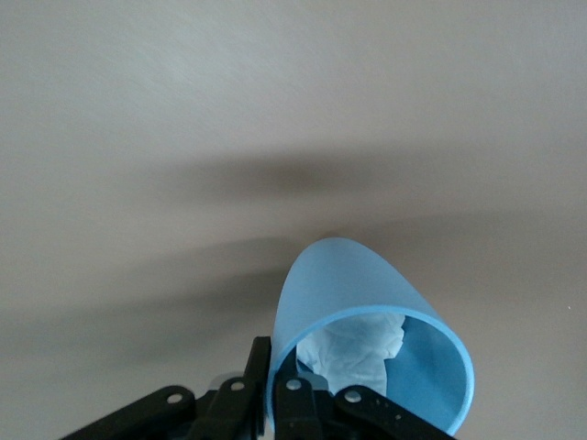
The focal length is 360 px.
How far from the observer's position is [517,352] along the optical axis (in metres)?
0.306

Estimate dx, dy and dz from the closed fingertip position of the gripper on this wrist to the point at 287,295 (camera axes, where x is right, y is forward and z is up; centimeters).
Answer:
(0.6, 0.9, 2.7)

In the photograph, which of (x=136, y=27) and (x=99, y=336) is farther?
(x=99, y=336)

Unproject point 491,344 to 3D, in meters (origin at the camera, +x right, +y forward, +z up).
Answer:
(0.165, 0.300, -0.102)

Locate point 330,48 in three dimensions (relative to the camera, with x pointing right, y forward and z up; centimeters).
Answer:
(2.1, 21.8, 10.9)

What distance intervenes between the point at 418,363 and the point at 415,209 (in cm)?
11.8

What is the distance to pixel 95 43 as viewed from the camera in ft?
0.668

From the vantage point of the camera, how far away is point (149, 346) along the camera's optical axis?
0.870 ft

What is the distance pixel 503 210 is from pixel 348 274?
171mm

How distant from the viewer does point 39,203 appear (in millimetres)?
226

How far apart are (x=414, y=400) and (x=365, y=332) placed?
0.131ft

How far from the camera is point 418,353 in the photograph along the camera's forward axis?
6.81 inches

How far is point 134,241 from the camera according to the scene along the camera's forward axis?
0.240 meters

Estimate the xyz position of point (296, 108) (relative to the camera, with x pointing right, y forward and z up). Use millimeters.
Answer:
(0, 226, 74)

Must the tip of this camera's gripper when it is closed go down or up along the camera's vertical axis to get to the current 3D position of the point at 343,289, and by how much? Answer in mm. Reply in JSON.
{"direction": "up", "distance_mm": 36}

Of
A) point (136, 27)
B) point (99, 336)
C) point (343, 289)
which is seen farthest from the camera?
point (99, 336)

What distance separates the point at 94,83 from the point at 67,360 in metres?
0.198

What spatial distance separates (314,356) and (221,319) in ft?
0.329

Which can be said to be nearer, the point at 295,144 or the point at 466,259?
the point at 295,144

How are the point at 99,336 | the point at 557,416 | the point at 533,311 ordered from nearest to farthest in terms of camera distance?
the point at 99,336
the point at 533,311
the point at 557,416

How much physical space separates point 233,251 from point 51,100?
0.470 ft

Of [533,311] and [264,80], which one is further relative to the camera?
[533,311]

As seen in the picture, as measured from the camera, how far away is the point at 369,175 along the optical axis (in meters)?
0.245

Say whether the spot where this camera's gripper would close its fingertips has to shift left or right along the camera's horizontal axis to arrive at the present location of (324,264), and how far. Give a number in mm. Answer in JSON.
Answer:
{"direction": "right", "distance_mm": 25}

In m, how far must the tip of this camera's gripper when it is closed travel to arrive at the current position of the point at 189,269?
0.112

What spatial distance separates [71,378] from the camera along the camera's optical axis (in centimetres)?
26.6

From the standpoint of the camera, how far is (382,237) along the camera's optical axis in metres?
0.260
